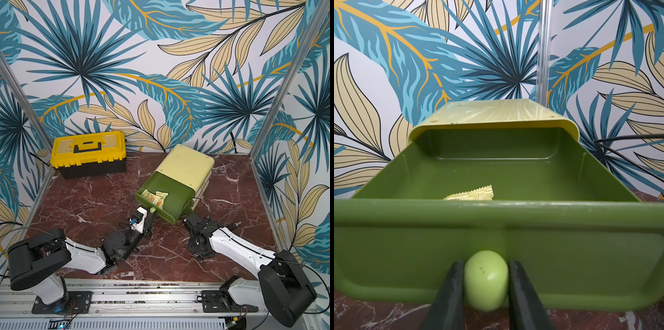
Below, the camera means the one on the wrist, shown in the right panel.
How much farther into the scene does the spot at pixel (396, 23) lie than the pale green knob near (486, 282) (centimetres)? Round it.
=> 36 cm.
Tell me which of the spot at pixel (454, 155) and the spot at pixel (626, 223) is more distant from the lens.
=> The spot at pixel (454, 155) is deeper.
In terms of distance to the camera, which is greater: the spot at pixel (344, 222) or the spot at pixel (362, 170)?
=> It would be the spot at pixel (362, 170).
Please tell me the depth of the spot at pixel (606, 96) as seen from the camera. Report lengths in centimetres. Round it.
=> Estimated at 59 cm.
